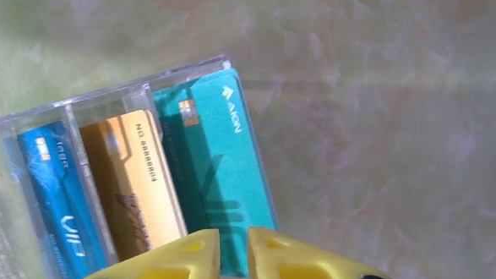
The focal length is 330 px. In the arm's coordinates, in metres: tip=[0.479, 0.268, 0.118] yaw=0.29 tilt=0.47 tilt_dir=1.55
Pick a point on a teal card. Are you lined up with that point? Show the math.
Teal card: pixel (217, 156)
Spot straight below the gripper: (217, 204)
Gap right in the picture ~ 0.000 m
Gap up in the picture ~ 0.020 m
Picture right, in the arm's axes = (cos(yaw), sin(yaw)) = (cos(0.29), sin(0.29)) = (0.958, 0.286)
Picture up, in the arm's axes = (-sin(yaw), cos(yaw)) = (-0.286, 0.958)
Move = gap right * picture right + gap up * picture up = 0.000 * (0.958, 0.286) + 0.020 * (-0.286, 0.958) = (-0.006, 0.019) m
New position = tip + move = (0.479, 0.268) + (-0.006, 0.019) = (0.473, 0.287) m
Distance to move = sqrt((-0.006)**2 + 0.019**2) = 0.01992 m
Lined up (within 0.02 m)? 0.01992 < 0.02, so yes
